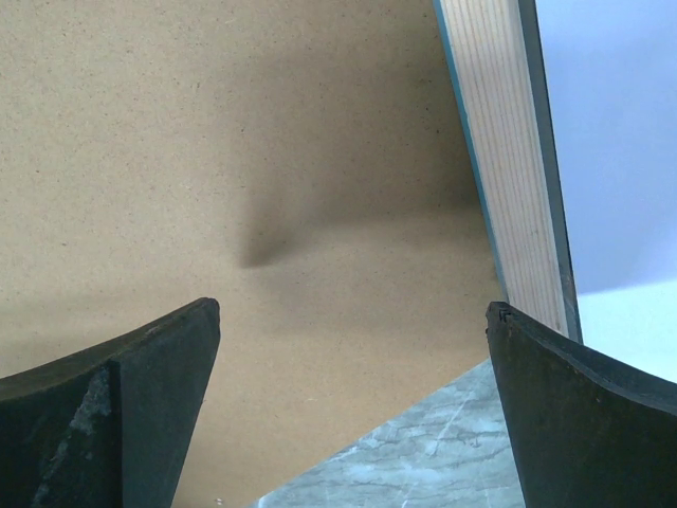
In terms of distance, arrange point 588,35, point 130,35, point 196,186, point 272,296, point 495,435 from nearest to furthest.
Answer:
point 588,35 < point 130,35 < point 196,186 < point 272,296 < point 495,435

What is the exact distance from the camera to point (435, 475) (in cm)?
23.0

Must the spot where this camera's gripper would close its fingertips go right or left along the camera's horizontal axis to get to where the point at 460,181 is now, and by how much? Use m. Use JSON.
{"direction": "right", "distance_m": 0.035}

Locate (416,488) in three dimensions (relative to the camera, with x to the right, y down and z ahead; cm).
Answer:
(4.1, 12.2, 23.7)

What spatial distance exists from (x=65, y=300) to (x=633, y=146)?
0.703 feet

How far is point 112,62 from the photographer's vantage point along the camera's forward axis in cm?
14.0

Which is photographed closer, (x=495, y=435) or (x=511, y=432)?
(x=511, y=432)

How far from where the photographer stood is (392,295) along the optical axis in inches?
6.84

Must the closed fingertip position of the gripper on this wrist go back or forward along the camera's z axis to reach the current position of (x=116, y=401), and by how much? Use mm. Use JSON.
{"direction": "back", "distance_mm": 57}

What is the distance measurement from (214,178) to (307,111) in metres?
0.040

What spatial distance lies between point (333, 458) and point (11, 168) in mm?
184

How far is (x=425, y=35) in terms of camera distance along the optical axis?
0.126 metres

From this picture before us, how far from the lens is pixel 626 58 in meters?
0.116

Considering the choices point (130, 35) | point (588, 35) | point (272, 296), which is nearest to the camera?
point (588, 35)

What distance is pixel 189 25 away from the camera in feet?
0.433

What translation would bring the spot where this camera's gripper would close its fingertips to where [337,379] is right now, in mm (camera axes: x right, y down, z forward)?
(-4, 36, 51)

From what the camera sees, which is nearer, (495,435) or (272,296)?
(272,296)

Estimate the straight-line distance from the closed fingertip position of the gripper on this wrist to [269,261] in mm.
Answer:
40

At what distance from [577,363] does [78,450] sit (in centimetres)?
9.3

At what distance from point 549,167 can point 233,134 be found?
3.86 inches

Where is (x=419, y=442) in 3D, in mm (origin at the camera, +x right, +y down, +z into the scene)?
(39, 90, 218)

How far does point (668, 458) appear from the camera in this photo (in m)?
0.057

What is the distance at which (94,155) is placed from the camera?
15.7 centimetres

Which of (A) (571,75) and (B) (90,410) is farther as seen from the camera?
(A) (571,75)

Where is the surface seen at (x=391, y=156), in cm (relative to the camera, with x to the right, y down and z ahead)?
(1.7, -3.1, 14.5)

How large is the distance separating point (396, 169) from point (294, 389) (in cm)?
11.2

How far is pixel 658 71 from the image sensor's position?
0.117 metres
